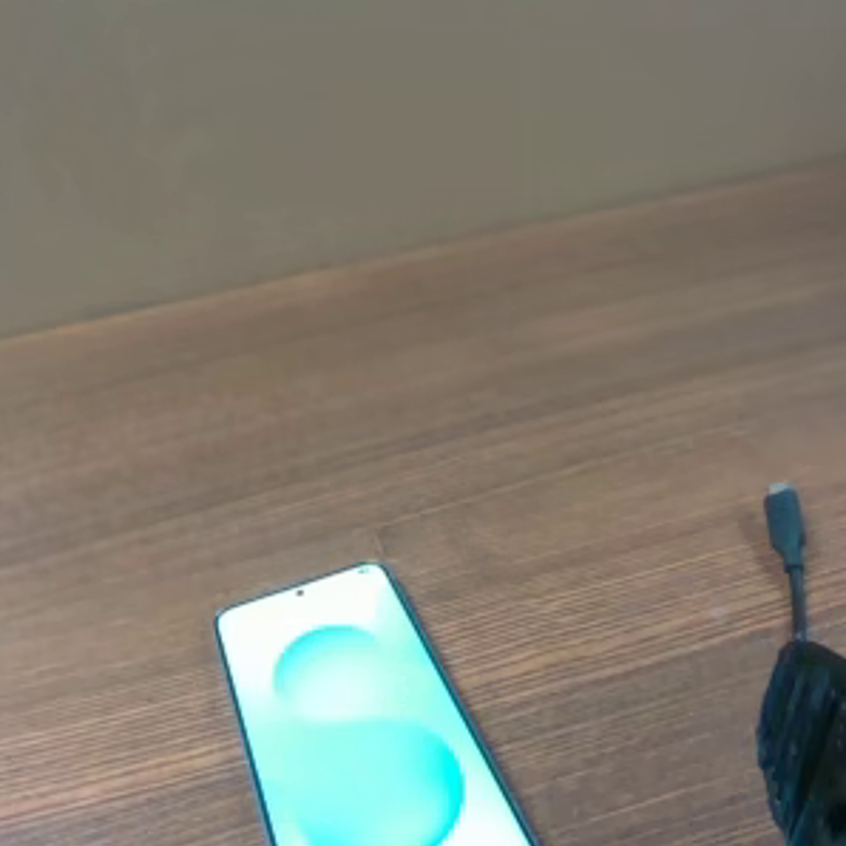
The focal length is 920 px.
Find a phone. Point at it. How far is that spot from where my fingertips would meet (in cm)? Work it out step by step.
Where the fingertips would meet: at (322, 686), depth ~ 9.5 cm
Phone: at (381, 796), depth ~ 27.0 cm
Ahead = object depth - fingertip depth = 27.0 - 9.5 = 17.5 cm
Right of the fingertips ~ 1.6 cm
Down from the fingertips ~ 9.5 cm
Total distance = sqrt(ahead**2 + right**2 + down**2) = sqrt(17.5**2 + 1.6**2 + 9.5**2) = 20.0 cm
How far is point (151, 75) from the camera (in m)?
0.557
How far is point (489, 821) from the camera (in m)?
0.258
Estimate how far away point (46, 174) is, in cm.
57.0
